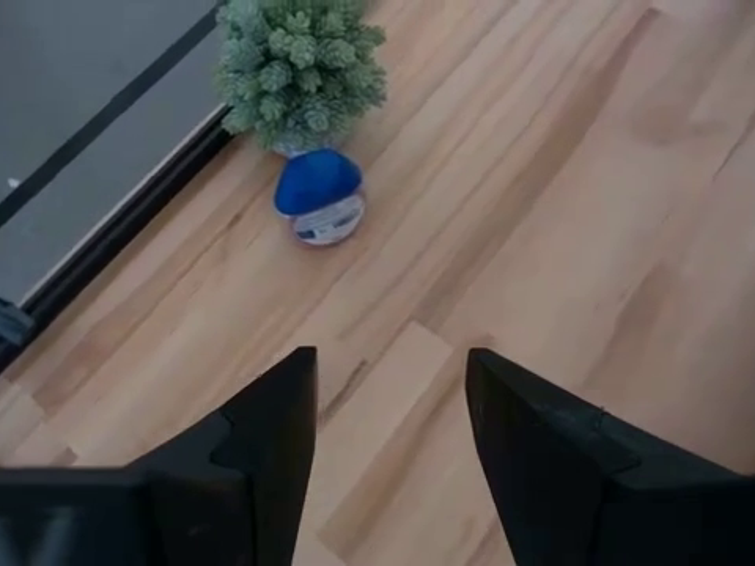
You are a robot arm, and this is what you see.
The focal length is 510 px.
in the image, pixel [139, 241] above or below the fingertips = above
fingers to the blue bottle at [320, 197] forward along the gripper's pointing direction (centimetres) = 28
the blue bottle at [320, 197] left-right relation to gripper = left
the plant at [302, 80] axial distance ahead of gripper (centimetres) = 32
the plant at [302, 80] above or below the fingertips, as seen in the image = above
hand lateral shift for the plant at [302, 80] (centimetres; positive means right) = -5
